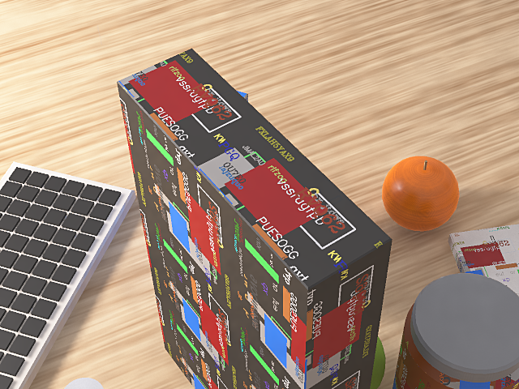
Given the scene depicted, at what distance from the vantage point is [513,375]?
1.928 ft

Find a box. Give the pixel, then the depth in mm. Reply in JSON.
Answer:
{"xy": [248, 241], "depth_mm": 455}

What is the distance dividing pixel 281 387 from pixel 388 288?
0.28 metres

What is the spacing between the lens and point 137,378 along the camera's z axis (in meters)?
0.72

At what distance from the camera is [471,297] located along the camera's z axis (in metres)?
0.61

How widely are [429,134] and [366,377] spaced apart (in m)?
0.42

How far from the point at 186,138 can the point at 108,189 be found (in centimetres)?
36.7

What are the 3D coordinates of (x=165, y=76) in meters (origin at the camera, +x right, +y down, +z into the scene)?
(-0.055, -0.070, 0.521)

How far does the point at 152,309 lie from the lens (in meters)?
0.77

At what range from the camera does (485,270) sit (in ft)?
2.54

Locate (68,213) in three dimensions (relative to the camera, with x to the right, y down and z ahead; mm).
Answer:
(-178, 18, 822)

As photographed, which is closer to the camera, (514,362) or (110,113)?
(514,362)

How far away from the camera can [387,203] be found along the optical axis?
797 mm

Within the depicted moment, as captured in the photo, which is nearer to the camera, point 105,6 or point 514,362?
point 514,362

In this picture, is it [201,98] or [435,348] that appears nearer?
[201,98]

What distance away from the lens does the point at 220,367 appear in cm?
61.4

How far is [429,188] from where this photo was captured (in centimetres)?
77.4

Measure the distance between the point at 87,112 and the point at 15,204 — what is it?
6.00 inches
